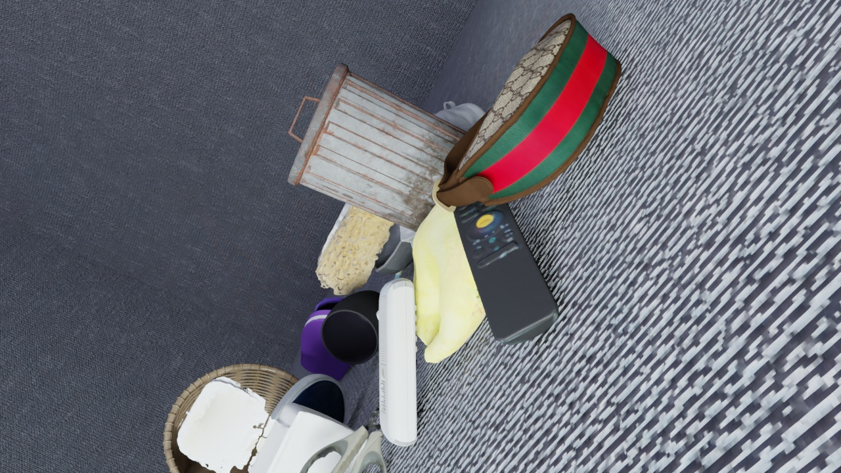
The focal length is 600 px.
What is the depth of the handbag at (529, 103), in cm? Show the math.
Opposite edges: (584, 27), (446, 206)
True span: about 16.7 cm
Apparent span = sqrt((584 - 446)^2 + (206 - 27)^2) = 226 px
Distance = focal length * true span / apparent span = 600 * 16.7 / 226 = 44.3 cm
